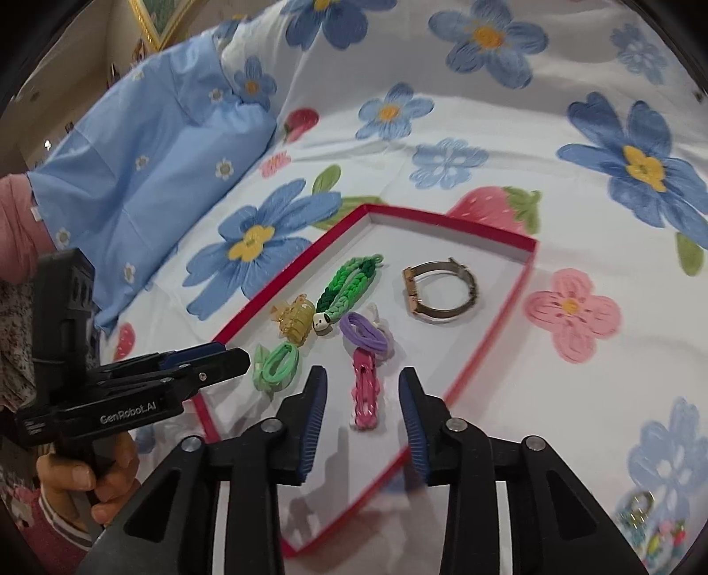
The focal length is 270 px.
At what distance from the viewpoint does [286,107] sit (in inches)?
19.62

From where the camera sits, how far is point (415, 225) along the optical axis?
27.7 centimetres

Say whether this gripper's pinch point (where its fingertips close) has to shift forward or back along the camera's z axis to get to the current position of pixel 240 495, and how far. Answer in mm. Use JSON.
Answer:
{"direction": "back", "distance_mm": 79}

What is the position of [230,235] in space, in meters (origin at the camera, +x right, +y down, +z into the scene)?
(-0.221, -0.116, 0.418)

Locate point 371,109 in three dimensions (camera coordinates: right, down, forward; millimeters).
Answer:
(22, -351, 402)

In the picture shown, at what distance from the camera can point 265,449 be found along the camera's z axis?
6.8 cm

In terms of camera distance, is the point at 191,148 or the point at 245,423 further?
the point at 191,148

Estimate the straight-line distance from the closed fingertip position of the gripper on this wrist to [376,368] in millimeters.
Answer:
69

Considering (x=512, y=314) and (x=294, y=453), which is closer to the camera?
(x=294, y=453)

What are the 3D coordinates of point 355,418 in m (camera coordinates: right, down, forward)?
(-0.003, 0.075, 0.166)

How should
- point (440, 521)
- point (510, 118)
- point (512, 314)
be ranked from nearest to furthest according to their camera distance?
point (440, 521) → point (512, 314) → point (510, 118)

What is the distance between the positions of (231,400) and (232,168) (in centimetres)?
52.2

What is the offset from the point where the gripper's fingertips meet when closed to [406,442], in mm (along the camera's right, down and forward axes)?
(28, 50, 23)

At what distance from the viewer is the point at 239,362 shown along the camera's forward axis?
0.167 m

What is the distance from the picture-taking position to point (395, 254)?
0.269 meters

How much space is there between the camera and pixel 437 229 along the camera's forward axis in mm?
259

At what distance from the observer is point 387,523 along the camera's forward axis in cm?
11.9

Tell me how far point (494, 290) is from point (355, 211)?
18.7 cm

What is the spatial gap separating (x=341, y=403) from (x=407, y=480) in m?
0.074

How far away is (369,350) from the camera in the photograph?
188 mm

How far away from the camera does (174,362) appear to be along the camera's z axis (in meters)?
0.171

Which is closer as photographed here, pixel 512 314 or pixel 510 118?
pixel 512 314

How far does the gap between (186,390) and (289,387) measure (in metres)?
0.099

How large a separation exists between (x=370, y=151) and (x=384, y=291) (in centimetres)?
27.3

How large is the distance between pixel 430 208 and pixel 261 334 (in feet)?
0.776

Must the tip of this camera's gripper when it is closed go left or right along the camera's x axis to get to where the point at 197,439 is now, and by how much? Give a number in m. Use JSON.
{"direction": "left", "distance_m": 0.052}

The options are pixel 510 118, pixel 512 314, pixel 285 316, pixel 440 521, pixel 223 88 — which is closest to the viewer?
pixel 440 521
